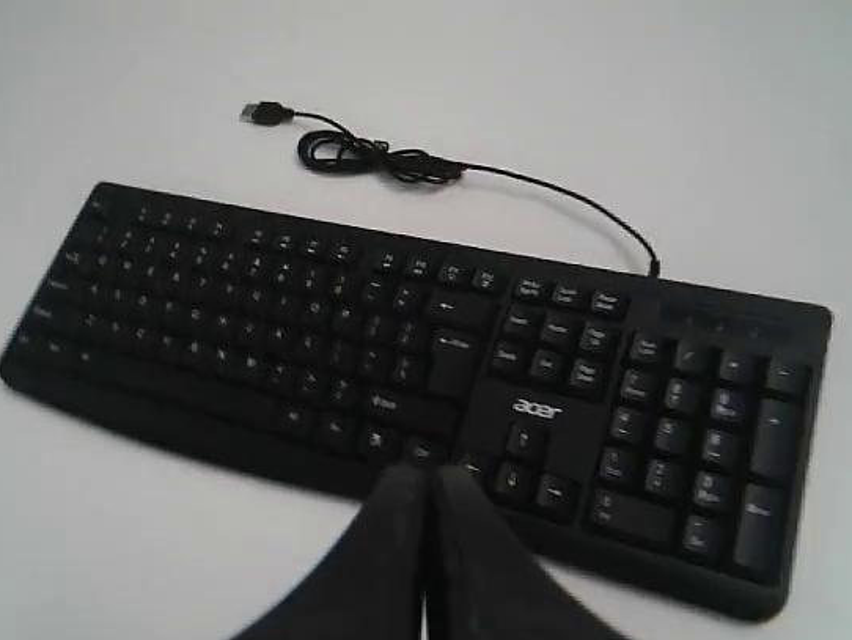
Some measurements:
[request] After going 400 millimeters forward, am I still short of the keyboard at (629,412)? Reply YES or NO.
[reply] NO
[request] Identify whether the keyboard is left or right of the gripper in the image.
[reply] right
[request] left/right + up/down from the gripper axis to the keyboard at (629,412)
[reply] right by 96 millimeters / down by 75 millimeters
